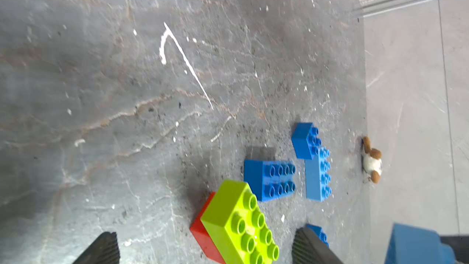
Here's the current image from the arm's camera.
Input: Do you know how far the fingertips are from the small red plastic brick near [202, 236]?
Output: 7.7 centimeters away.
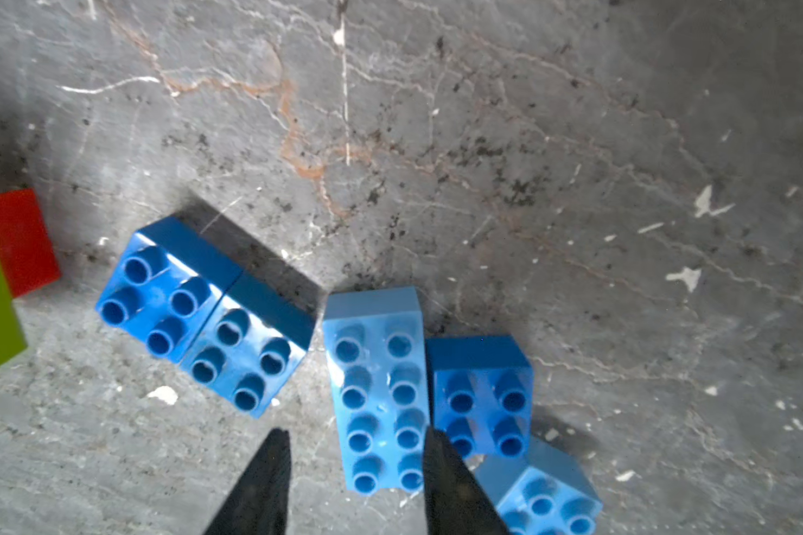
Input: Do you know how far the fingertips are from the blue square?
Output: 4.4 centimeters away.
